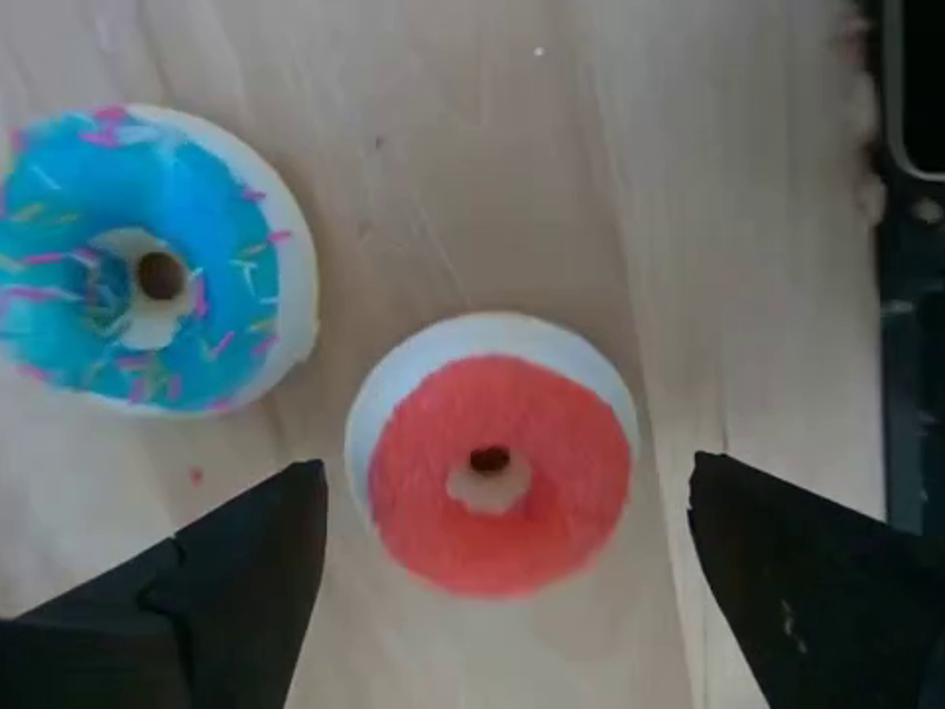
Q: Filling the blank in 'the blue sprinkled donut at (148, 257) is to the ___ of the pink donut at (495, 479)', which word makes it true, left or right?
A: left
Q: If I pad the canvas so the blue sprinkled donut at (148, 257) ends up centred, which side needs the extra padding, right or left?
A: left
